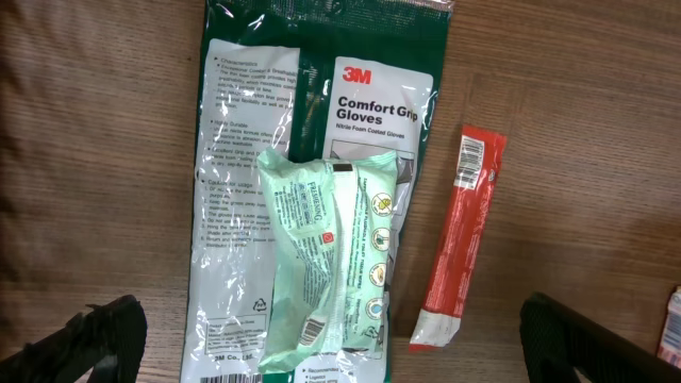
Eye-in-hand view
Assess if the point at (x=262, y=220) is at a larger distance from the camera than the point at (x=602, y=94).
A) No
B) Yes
A) No
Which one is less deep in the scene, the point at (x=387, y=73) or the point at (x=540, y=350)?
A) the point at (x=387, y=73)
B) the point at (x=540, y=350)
B) the point at (x=540, y=350)
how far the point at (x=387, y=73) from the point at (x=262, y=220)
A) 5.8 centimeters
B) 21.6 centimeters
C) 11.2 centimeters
C) 11.2 centimeters
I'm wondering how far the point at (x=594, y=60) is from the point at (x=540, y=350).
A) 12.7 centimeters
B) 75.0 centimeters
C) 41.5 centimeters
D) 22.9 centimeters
D) 22.9 centimeters
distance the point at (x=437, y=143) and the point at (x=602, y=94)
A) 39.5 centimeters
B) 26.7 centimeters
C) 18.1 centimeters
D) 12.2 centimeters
D) 12.2 centimeters
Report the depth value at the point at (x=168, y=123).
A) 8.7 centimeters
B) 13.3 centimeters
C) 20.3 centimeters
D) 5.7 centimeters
C) 20.3 centimeters
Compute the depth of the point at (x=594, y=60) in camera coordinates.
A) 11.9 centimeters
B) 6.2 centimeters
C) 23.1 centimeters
C) 23.1 centimeters
